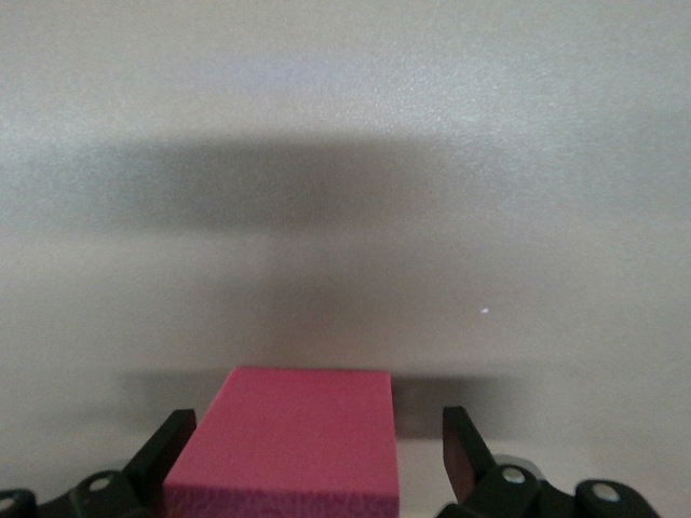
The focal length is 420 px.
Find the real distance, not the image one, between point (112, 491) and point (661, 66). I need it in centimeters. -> 18.9 centimetres
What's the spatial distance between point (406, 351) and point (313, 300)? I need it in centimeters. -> 3.8 centimetres
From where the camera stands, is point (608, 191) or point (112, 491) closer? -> point (112, 491)
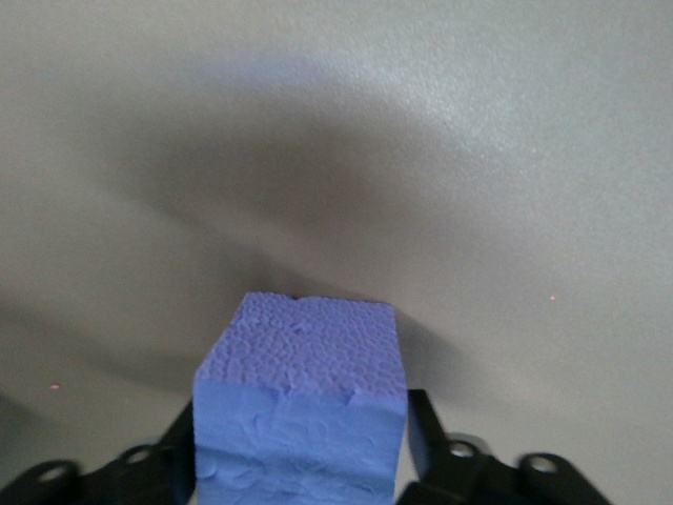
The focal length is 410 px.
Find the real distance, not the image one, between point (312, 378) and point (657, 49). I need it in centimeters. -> 14.4 centimetres
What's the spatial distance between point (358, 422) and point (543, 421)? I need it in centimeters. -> 10.7 centimetres
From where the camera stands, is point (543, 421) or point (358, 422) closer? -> point (358, 422)
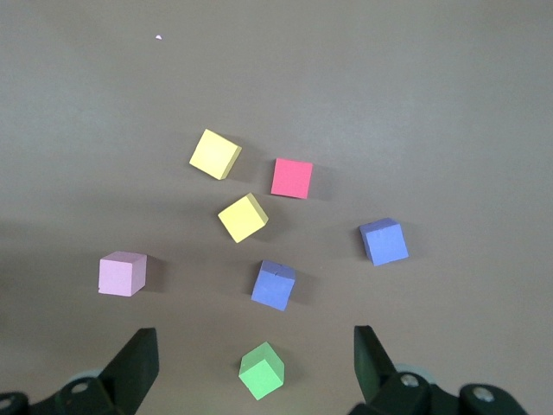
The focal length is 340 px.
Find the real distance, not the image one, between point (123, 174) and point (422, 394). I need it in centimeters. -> 63.2 centimetres
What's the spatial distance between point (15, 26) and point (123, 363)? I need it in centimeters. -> 73.8 centimetres
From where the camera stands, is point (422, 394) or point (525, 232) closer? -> point (422, 394)
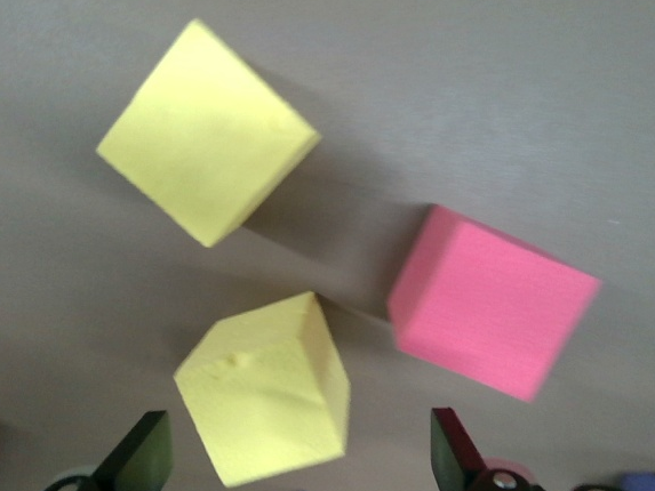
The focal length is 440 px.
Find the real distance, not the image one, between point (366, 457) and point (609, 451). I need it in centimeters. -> 13.8 centimetres
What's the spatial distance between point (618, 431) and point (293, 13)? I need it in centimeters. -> 28.2 centimetres
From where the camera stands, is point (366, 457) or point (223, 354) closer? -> point (223, 354)
